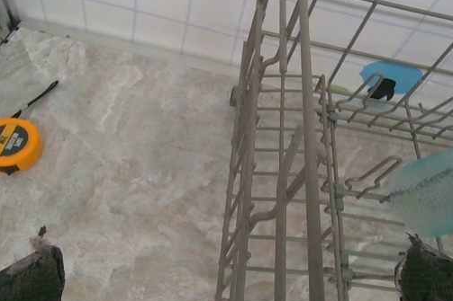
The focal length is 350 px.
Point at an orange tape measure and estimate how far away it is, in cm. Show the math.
Position in the image: (8, 147)
Edge pixels: (9, 118), (36, 160)
Size in pixels = √((36 - 9)² + (160 - 118)²) = 50 px
True size ≈ 5.5 cm
Distance from the camera = focal length · true size / size in pixels = 350 · 5.5 / 50 = 38.5 cm
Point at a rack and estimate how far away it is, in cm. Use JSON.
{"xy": [312, 237], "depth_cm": 12.2}
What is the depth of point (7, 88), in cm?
42.0
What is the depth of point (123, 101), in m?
0.438
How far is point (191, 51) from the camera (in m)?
0.528
